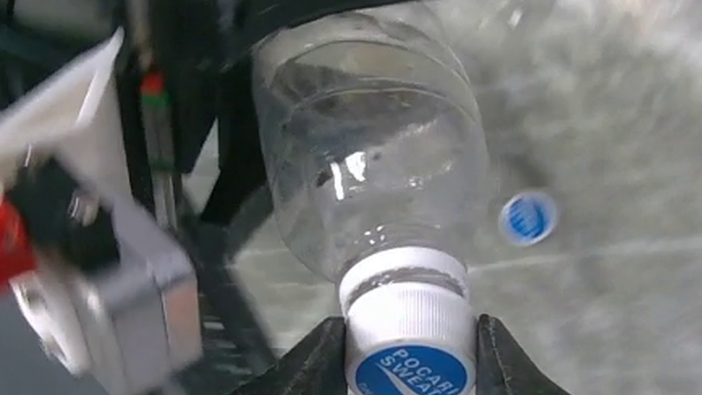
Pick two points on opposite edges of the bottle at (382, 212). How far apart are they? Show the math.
Physical size ≈ 5.7 cm
Edge pixels: (280, 232), (485, 192)
Apparent size = sqrt((485 - 280)^2 + (232 - 192)^2) = 209 px
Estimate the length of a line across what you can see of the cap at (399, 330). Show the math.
Physical size ≈ 2.8 cm
Edge pixels: (347, 335), (474, 323)
Apparent size = sqrt((474 - 347)^2 + (335 - 323)^2) = 128 px
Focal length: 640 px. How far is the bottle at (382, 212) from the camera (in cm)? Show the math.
Depth = focal length * physical size / apparent size = 640 * 5.7 / 209 = 17.5 cm
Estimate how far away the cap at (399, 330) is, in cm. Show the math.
Depth = focal length * physical size / apparent size = 640 * 2.8 / 128 = 14.0 cm
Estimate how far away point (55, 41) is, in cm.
18.1
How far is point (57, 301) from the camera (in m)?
0.136
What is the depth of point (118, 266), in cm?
13.6
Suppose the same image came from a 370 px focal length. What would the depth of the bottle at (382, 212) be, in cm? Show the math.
Depth = focal length * physical size / apparent size = 370 * 5.7 / 209 = 10.1 cm
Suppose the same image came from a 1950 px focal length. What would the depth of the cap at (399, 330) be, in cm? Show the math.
Depth = focal length * physical size / apparent size = 1950 * 2.8 / 128 = 42.7 cm
